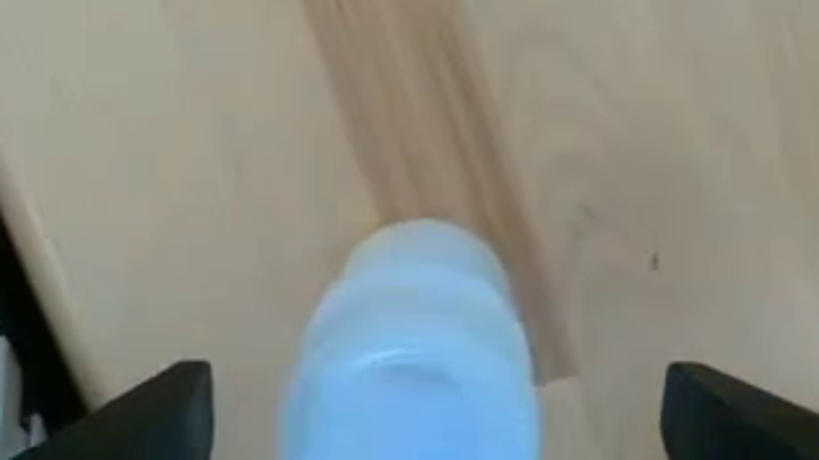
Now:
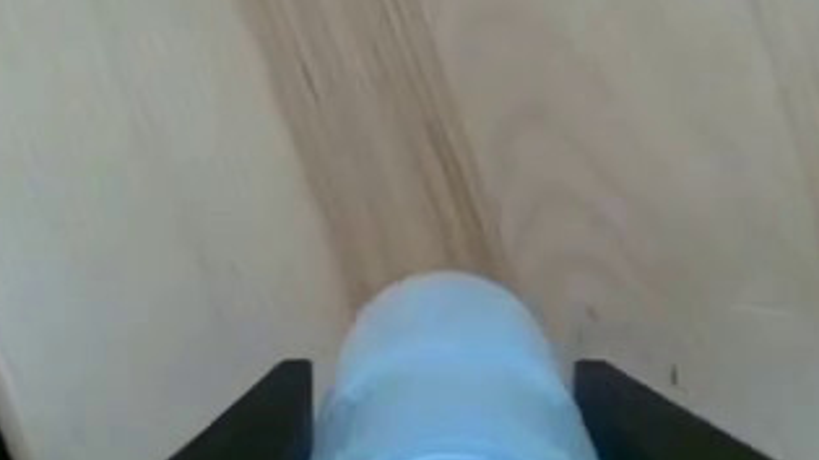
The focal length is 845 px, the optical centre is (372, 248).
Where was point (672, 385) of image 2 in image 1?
[655, 271]
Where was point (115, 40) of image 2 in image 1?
out of view
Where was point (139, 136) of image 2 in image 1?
[181, 49]
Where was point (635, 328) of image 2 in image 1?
[622, 221]
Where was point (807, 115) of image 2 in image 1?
[774, 33]
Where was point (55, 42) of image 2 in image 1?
out of view
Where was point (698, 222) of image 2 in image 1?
[678, 127]
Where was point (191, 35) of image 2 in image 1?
out of view
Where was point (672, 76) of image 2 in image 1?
out of view
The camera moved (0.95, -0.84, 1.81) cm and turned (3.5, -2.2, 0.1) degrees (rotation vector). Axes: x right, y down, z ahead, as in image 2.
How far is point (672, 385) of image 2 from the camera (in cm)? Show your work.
Same point in image 1: (655, 271)
Lens distortion: small
Corrected for the turn = (655, 271) rotated by (-3.5, 2.2, -0.1) degrees = (693, 323)
Shift in y = 323 - 385 = -62 px
Pixels from centre = 323 - 248 = 75 px
Depth = (focal length × move down - pixels from centre × move ahead) / shift = (845 × (-0.84) - 75 × 1.81) / (-62) = (-709.8 - 135.75) / (-62) = -845.55 / (-62) = 13.6 cm
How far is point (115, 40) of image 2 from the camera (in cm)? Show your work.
Same point in image 1: out of view, so can't triangulate
Depth ≈ 13.7 cm
